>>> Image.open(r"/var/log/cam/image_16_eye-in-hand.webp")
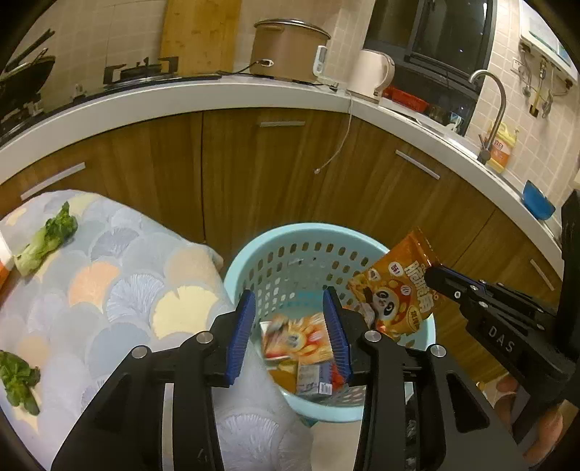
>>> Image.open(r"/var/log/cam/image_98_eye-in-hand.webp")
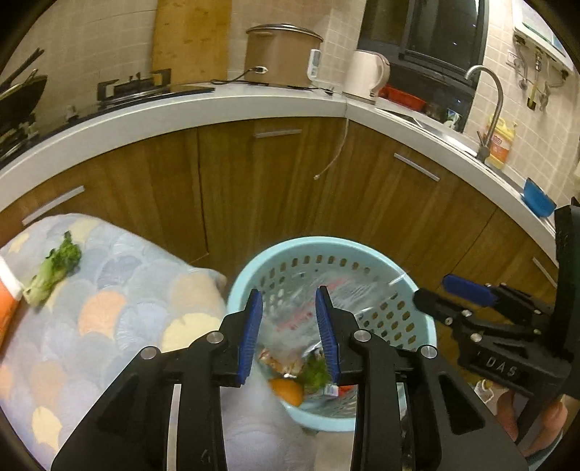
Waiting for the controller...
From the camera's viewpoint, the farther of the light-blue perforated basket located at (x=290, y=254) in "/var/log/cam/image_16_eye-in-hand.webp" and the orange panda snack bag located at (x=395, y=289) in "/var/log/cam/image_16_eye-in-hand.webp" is the light-blue perforated basket.
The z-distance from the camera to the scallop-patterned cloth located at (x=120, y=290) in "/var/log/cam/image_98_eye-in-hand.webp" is sixteen centimetres.
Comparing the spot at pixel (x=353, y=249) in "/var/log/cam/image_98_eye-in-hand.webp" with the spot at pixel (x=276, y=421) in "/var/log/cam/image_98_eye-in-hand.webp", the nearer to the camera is the spot at pixel (x=276, y=421) in "/var/log/cam/image_98_eye-in-hand.webp".
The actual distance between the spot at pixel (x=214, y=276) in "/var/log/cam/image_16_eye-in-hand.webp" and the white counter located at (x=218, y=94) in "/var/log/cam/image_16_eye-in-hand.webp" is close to thirty-three centimetres.
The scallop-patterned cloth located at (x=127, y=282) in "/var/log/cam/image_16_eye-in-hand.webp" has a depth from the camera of fifteen centimetres.
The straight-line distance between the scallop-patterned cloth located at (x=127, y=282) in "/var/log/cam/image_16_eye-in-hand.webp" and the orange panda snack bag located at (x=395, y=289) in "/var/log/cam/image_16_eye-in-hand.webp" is twenty-four centimetres.
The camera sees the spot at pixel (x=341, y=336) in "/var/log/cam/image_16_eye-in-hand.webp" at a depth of eight centimetres.
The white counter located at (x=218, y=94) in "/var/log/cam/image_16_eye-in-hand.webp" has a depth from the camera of thirty-two centimetres.
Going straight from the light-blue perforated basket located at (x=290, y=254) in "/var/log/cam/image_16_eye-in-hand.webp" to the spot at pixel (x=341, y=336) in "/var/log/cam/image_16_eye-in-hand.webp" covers twenty-six centimetres.
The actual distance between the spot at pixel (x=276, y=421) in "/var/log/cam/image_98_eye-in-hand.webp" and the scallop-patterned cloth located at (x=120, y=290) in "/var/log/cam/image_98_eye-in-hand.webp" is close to seventeen centimetres.
